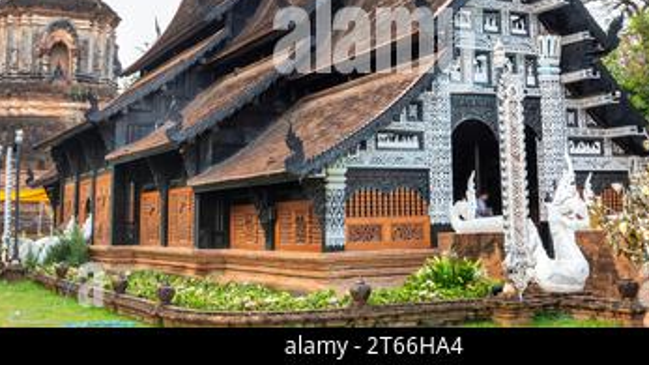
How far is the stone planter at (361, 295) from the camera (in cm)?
1143.0
